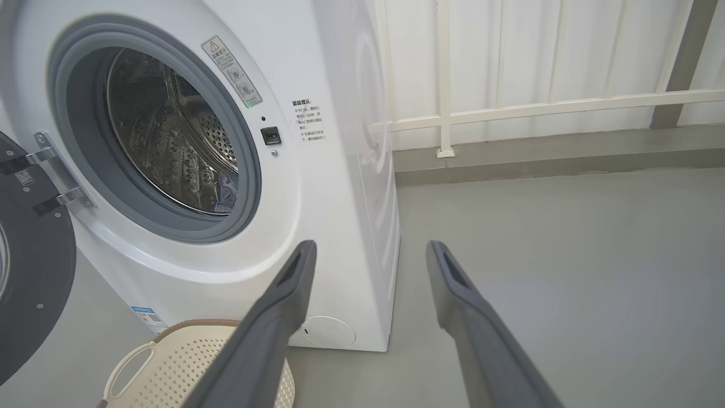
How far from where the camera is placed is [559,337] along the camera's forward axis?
0.49 m

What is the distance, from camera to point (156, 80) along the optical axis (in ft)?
1.91

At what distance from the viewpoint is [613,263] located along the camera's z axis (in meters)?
0.60

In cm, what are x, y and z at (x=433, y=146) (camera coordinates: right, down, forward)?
(28.0, -21.9, 108.4)

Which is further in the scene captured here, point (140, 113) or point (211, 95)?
point (140, 113)

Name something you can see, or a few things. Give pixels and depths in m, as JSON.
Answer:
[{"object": "low kerb", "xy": [538, 152], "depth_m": 0.969}, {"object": "white railing", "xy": [510, 111], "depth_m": 0.945}]

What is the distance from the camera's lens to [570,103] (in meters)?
0.91

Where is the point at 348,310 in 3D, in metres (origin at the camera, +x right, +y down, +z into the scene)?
(-0.020, 0.174, 0.455)

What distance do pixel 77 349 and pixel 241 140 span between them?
0.78m

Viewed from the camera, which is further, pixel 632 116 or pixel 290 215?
pixel 632 116

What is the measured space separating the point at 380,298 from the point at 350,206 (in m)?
0.20

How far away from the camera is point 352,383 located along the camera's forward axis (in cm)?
48.8

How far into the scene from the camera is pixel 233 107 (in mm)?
328

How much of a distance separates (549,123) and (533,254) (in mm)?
593

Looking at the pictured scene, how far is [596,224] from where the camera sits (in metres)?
0.72

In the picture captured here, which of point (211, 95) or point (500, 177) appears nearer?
point (211, 95)

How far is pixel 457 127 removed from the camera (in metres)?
1.05

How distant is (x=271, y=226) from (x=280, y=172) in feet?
0.31
